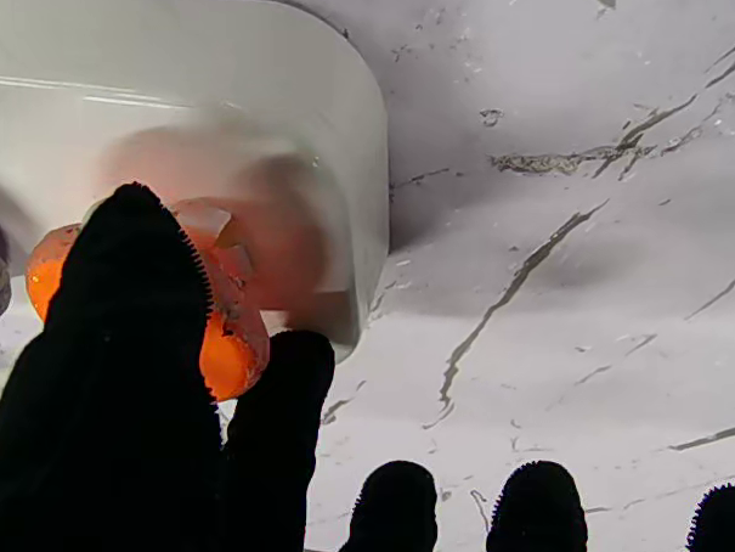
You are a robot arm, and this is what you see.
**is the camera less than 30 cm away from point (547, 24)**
yes

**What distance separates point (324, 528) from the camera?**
40.4 cm

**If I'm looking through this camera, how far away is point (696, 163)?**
13.5 cm

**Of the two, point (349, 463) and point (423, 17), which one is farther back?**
point (349, 463)

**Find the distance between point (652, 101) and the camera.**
12.7 cm

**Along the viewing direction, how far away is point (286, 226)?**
13.2 cm

